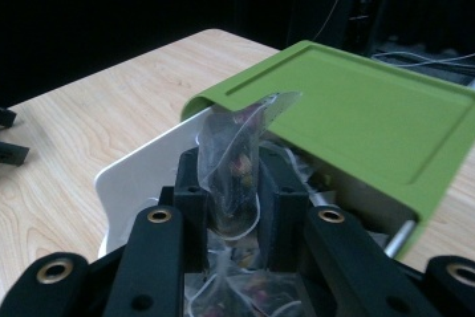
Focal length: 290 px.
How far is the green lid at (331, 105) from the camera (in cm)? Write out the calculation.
Real size ≈ 13.5 cm
Opposite edges: (250, 69), (461, 163)
Size in pixels = √((461 - 250)² + (163 - 69)²) = 231 px
Distance = focal length · real size / size in pixels = 290 · 13.5 / 231 = 16.9 cm
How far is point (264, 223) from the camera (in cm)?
8.4
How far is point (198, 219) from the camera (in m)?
0.079
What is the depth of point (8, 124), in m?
0.399
